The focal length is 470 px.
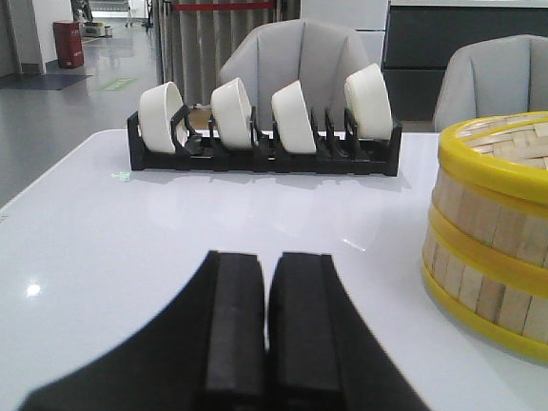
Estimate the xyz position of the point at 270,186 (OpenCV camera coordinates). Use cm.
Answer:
(-0.5, -2.6, 65.8)

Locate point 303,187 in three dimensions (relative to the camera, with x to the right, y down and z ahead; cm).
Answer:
(4.3, -2.5, 66.1)

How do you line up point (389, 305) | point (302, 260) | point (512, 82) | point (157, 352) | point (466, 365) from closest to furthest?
point (157, 352) → point (302, 260) → point (466, 365) → point (389, 305) → point (512, 82)

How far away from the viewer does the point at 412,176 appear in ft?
2.313

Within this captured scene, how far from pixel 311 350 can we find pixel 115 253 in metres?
0.445

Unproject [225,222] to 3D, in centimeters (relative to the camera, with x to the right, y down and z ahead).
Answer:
(-5.9, 2.0, 56.2)

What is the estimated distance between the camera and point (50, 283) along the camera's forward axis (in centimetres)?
44.1

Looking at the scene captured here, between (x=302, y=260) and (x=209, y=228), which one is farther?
(x=209, y=228)

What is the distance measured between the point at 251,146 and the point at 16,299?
386 mm

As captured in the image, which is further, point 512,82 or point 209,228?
point 512,82

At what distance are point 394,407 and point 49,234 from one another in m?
0.529

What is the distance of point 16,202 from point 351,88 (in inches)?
19.12

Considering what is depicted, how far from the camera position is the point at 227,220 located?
0.567 meters

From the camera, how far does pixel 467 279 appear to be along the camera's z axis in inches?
15.20

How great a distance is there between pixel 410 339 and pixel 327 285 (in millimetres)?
311

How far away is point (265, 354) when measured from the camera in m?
0.085

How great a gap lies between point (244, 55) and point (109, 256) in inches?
44.23

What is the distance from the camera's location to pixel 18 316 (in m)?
0.399

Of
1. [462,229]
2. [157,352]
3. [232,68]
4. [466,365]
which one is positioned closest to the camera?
[157,352]

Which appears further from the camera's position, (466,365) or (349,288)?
(349,288)

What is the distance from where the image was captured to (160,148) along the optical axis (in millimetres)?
695

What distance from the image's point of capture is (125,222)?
55.6 centimetres

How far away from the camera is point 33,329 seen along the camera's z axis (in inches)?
15.12
